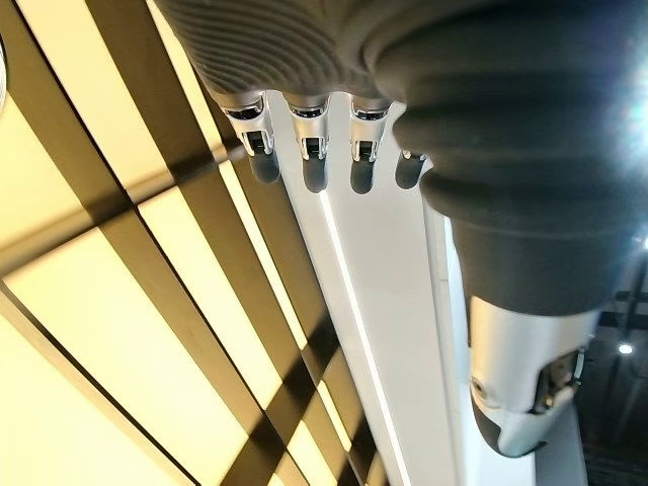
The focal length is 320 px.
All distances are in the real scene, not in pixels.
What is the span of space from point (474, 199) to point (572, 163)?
0.02 meters

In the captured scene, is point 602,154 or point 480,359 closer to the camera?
point 602,154

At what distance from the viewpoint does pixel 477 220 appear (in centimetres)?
7.4

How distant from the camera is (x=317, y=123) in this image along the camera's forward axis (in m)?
0.17

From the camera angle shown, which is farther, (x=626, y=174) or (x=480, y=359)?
(x=480, y=359)

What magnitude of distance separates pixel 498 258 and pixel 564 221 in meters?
0.03

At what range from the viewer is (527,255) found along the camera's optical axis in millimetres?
89

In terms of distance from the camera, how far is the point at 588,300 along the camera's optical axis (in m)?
0.10

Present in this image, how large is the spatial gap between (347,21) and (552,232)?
6.5cm

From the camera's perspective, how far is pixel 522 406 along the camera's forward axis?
0.15 m

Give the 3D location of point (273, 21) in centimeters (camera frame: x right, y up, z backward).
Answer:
(-1.3, 5.6, -7.4)

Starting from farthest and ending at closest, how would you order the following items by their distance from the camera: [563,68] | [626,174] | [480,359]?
[480,359] → [626,174] → [563,68]

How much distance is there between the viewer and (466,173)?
7.1 centimetres

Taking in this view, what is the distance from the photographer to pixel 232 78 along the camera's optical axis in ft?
0.31

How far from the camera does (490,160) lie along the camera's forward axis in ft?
0.21

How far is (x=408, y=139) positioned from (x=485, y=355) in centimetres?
10.5

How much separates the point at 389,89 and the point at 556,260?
65 millimetres

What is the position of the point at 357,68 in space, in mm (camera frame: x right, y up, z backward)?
(7, 48, -78)

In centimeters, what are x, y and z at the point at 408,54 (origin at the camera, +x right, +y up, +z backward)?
(1.5, 4.1, -6.4)

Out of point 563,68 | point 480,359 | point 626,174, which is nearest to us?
point 563,68

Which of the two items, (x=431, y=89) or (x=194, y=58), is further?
(x=194, y=58)

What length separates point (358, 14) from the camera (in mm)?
66
